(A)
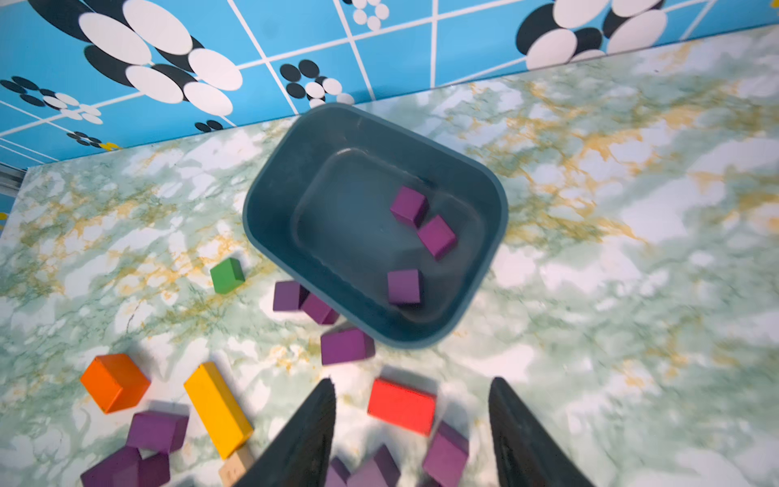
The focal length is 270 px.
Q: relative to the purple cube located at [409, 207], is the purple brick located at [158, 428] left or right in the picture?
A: left
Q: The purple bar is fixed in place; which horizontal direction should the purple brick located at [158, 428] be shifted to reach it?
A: right
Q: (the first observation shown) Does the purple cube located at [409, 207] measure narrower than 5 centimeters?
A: yes
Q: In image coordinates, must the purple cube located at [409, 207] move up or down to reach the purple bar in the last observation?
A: down
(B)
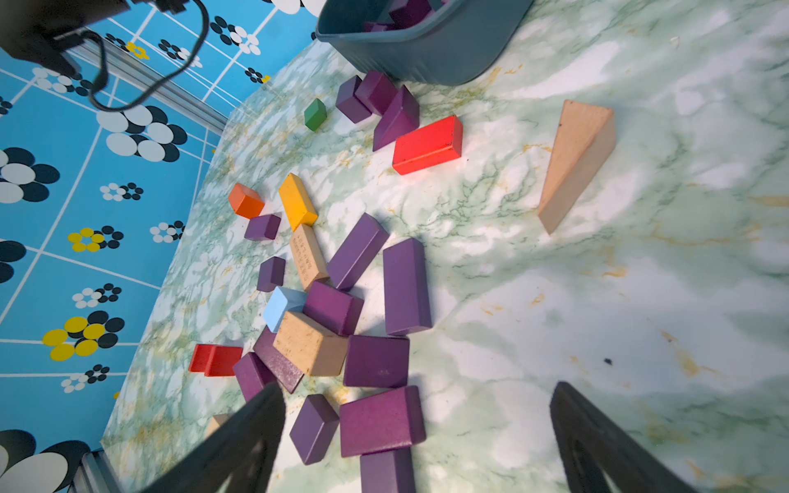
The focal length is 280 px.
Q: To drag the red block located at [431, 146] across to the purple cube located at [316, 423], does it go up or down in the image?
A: down
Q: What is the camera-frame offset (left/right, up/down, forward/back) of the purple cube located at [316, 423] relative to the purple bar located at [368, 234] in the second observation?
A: 3.1 centimeters to the left / 12.4 centimeters down / 3.6 centimeters back
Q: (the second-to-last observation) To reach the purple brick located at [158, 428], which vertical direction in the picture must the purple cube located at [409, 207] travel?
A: down
